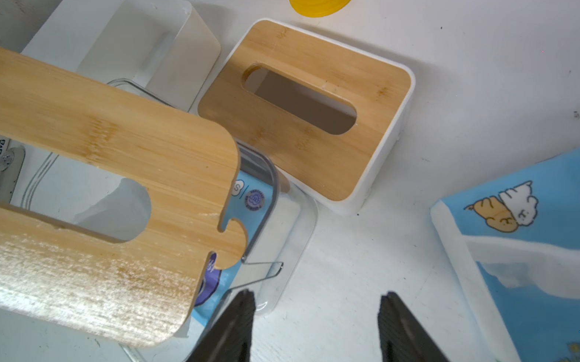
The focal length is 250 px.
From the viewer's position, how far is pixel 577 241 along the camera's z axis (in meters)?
0.120

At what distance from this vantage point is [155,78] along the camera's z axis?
0.272 meters

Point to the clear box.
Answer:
[300,235]

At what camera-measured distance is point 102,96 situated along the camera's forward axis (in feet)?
0.435

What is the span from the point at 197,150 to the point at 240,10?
0.997ft

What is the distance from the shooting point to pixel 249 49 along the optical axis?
243mm

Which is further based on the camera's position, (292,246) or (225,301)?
(292,246)

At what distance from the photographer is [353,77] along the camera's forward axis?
19.8 cm

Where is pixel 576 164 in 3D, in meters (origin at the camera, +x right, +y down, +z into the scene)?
(0.167, -0.009, 0.130)

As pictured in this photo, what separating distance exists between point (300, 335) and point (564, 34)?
352 millimetres

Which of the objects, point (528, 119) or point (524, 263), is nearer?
point (524, 263)

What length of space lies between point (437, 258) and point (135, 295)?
0.666 ft

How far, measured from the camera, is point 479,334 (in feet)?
0.578

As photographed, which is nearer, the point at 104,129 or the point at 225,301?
the point at 104,129

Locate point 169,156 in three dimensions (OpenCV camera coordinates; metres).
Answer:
(-0.060, -0.012, 0.130)

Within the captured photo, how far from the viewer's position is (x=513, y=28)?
0.221 m

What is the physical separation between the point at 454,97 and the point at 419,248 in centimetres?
13.8

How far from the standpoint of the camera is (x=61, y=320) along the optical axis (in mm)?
124
